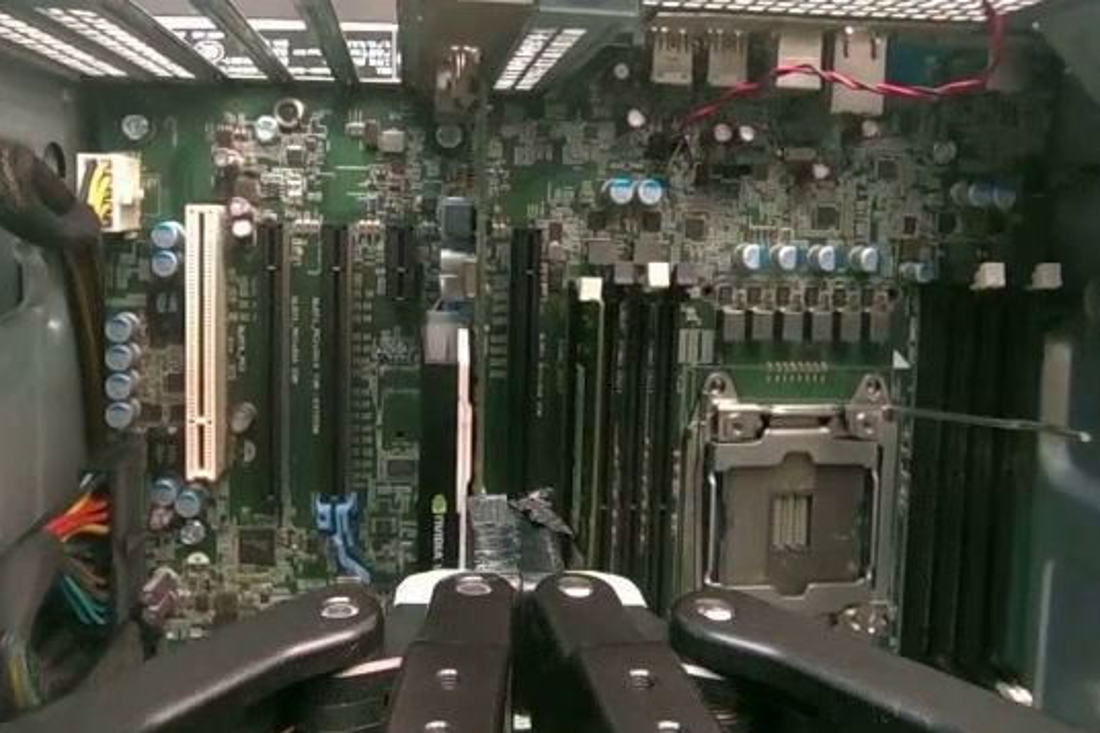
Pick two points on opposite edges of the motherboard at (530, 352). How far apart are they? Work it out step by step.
True size ≈ 27.1 cm
Endpoints: (107, 352), (916, 352)
Size in pixels = 916 − 107 = 809 px
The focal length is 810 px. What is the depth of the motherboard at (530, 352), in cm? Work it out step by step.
Distance = focal length × true size / size in pixels = 810 × 27.1 / 809 = 27.1 cm
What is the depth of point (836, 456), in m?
0.276
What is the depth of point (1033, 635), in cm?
28.5
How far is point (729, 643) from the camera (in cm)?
9.5
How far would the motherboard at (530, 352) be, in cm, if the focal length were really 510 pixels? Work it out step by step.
Distance = focal length × true size / size in pixels = 510 × 27.1 / 809 = 17.1 cm
